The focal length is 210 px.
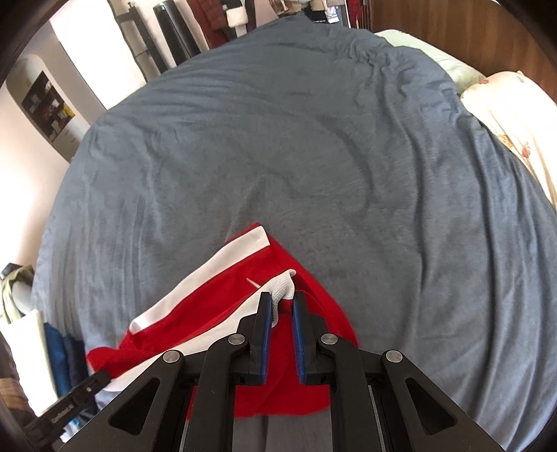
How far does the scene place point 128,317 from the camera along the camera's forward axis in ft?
0.862

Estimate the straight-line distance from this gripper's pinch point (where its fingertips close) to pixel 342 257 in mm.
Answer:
139

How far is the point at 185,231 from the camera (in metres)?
0.305

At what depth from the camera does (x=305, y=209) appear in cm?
28.3

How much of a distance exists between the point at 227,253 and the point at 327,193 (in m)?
0.156

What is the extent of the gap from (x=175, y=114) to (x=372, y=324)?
66.4cm

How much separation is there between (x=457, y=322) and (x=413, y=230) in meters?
0.131

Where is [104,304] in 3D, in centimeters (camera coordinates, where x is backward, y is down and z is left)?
(-27.8, 11.8, 32.2)

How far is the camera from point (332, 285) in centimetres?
23.6

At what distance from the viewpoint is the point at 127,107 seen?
69.6 cm

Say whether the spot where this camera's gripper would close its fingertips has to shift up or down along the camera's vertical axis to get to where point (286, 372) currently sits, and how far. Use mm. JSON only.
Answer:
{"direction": "down", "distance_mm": 105}

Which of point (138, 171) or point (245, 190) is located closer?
point (245, 190)

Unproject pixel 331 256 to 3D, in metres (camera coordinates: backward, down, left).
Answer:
(-0.251, 0.020, -0.058)

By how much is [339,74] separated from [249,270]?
521 millimetres

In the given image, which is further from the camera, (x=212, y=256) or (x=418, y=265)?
(x=212, y=256)

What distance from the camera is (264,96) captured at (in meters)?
0.425

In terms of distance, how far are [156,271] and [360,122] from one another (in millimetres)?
423

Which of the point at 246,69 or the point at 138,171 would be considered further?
the point at 246,69

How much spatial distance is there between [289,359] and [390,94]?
1.669 ft

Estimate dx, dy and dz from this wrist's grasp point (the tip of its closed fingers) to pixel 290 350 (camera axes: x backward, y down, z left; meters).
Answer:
(-0.075, 0.080, -0.008)

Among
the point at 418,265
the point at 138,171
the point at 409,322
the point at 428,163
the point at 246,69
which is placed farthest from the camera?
the point at 246,69

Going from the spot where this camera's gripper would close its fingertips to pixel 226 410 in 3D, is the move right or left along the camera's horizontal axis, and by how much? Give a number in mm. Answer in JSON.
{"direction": "left", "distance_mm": 17}

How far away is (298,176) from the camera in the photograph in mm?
309

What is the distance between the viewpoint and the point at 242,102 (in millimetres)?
429

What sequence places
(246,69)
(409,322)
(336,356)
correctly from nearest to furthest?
(336,356)
(409,322)
(246,69)

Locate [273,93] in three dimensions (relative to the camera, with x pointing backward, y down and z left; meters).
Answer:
(-0.425, -0.347, 0.020)

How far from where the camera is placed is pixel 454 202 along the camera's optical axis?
9.18 inches
